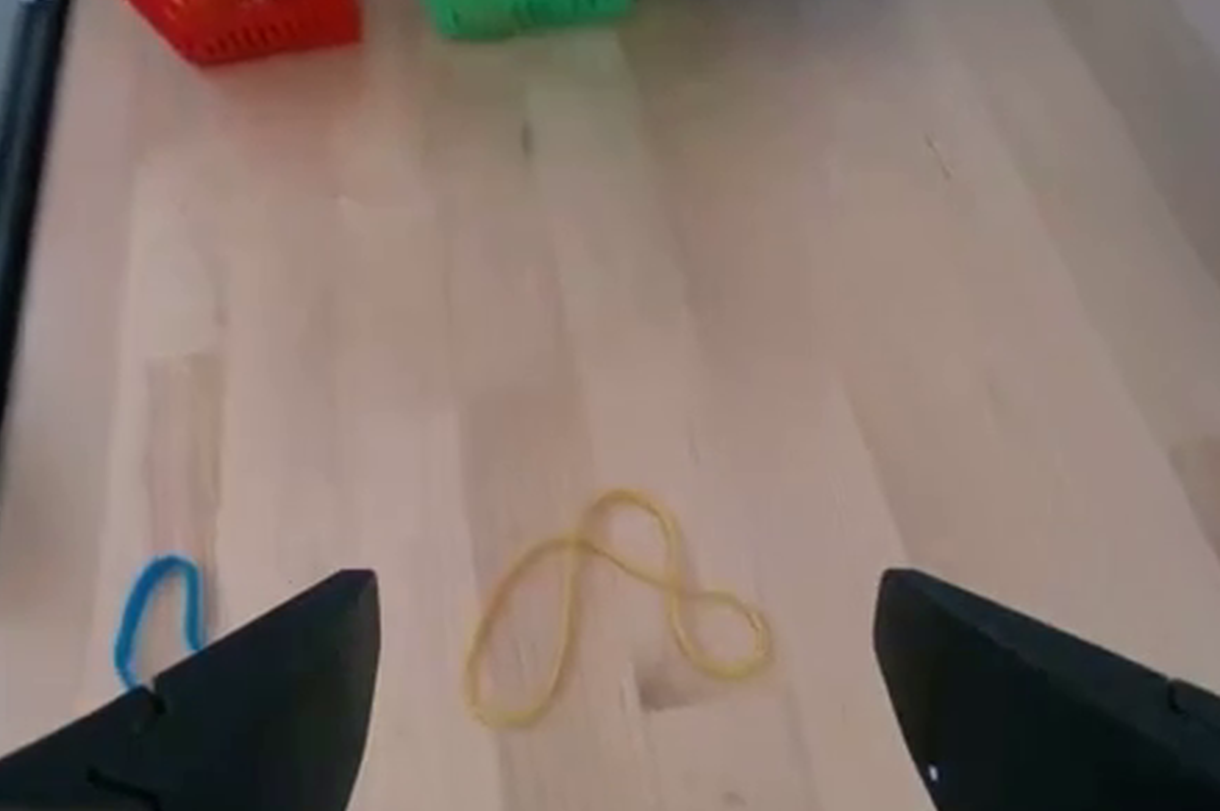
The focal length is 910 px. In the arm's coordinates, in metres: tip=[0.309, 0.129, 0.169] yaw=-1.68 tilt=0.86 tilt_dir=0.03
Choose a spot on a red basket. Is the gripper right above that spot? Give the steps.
Red basket: pixel (234, 12)
Where the gripper would land: (685, 800)
Gap right in the image ≈ -0.187 m
Gap up in the image ≈ 0.347 m
Image right, in the arm's axes = (cos(yaw), sin(yaw)) = (cos(-1.68), sin(-1.68)) = (-0.109, -0.994)
Image up, in the arm's axes = (-sin(yaw), cos(yaw)) = (0.994, -0.109)
Move = gap right × image right + gap up × image up = -0.187 × (-0.109, -0.994) + 0.347 × (0.994, -0.109) = (0.365, 0.148) m
Target = tip + move = (0.309, 0.129) + (0.365, 0.148) = (0.674, 0.277) m
Length of the move = √(0.365² + 0.148²) = 0.394 m
Lined up (within 0.02 m)? 0.394 ≥ 0.02, so no
